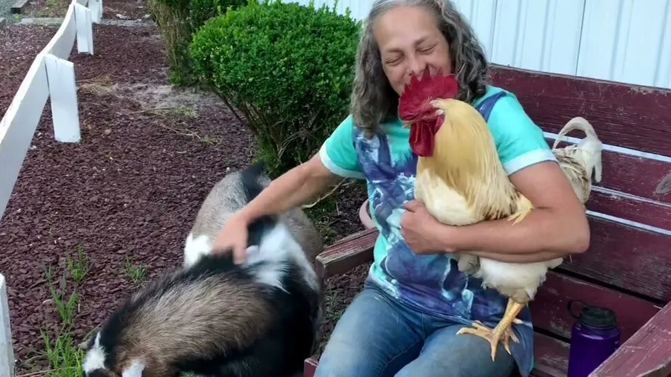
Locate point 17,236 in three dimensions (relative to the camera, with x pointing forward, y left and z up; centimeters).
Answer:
(434, 201, -30)

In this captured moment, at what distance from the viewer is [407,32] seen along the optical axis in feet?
7.00

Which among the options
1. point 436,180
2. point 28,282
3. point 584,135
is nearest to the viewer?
point 436,180

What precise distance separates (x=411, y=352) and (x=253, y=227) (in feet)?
2.71

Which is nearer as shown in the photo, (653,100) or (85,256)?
(653,100)

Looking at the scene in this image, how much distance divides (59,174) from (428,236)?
4059 millimetres

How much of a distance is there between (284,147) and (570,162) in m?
2.66

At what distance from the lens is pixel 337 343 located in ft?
7.03

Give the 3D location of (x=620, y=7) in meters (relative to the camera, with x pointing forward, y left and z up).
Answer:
(3.06, -1.25, 0.80)

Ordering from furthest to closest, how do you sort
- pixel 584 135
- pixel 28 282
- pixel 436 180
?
pixel 28 282 → pixel 584 135 → pixel 436 180

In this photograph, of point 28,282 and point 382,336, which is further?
point 28,282

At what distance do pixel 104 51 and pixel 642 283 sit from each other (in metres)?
8.77

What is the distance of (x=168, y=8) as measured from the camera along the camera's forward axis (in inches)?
327

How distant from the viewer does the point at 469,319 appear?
2158mm

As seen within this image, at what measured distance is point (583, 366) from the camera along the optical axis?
199cm

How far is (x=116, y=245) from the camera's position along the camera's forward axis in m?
4.26

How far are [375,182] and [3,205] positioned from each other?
2077 mm

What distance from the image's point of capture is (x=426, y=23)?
7.00 feet

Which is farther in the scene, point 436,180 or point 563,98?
point 563,98

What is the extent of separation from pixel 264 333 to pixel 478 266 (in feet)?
2.67

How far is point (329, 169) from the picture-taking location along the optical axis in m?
2.48

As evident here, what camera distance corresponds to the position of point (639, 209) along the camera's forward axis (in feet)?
7.67

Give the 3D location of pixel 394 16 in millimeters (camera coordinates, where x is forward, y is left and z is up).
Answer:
(2153, -182, 533)
